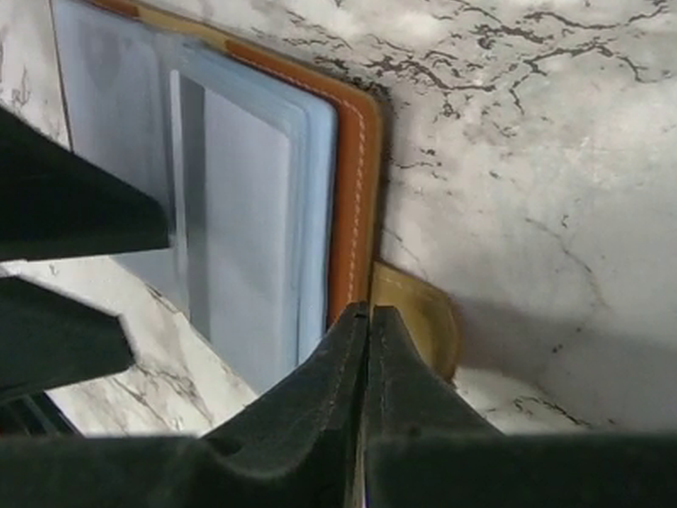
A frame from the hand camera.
The card holder at 355,184 and the point at 484,28 sit about 5 cm from each other.
The point at 78,379 is at a depth of 17 cm.
The camera sees the point at 628,58 at a depth of 10 cm.
Comparing how far the point at 250,328 and the card holder at 355,184 are from the camera, the farther is the point at 250,328.
The point at 665,167 appears at a camera distance of 10 cm.
The camera is separated from the point at 486,180 by 13 cm.
In this photo, of the point at 425,415 and the point at 484,28, the one closer to the camera is the point at 425,415.
